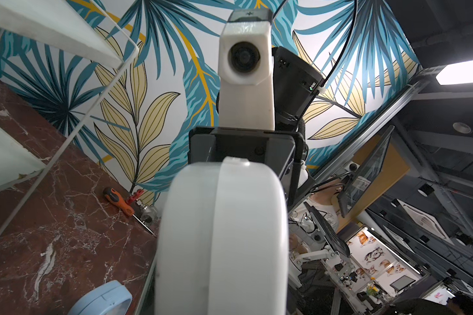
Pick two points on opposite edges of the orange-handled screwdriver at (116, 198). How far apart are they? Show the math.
True size ~ 10.4 cm
Edge pixels: (104, 188), (133, 213)
Apparent size = sqrt((133 - 104)**2 + (213 - 188)**2) = 38 px
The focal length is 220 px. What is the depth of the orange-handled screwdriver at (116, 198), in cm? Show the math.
Depth = focal length * true size / apparent size = 220 * 10.4 / 38 = 60.2 cm
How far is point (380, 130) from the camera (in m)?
0.80
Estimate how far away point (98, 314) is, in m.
0.29
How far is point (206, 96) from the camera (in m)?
0.70
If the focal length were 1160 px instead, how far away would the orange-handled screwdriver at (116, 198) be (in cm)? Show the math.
Depth = focal length * true size / apparent size = 1160 * 10.4 / 38 = 317.5 cm
